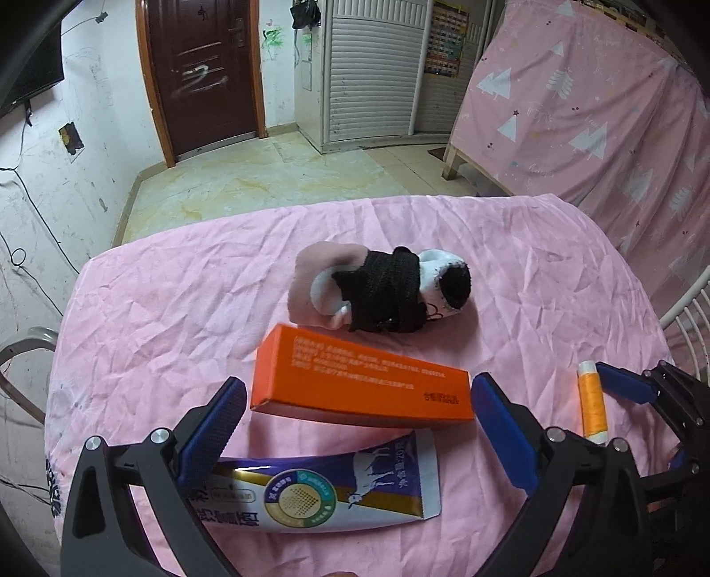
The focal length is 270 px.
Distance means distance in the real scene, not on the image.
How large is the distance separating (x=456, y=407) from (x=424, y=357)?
0.041m

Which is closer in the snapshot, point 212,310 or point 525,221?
point 212,310

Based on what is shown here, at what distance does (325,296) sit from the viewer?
12.6 centimetres

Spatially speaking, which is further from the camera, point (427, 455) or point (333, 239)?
point (333, 239)

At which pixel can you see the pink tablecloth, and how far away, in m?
[155, 320], 0.135 m

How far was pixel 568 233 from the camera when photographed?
0.697ft

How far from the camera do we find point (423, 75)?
1.462 m

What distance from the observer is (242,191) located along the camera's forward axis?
1.449m

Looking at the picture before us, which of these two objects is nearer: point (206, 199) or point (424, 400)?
point (424, 400)

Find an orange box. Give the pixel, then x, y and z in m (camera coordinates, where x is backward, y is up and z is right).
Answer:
(362, 386), at (-0.087, -0.028, 0.002)

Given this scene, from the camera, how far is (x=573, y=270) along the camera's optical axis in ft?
0.610

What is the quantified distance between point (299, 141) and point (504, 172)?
1.538m

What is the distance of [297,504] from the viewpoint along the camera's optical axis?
0.256 feet

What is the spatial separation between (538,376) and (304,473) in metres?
0.140

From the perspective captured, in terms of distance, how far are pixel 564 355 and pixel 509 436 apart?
0.115 m

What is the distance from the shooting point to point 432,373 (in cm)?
10.4

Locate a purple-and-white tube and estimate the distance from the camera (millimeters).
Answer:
(329, 488), 84 millimeters

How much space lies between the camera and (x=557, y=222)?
0.221 meters

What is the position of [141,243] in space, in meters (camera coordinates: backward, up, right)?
(-0.169, 0.049, -0.177)

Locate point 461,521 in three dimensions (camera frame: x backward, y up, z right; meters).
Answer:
(-0.090, -0.102, 0.049)
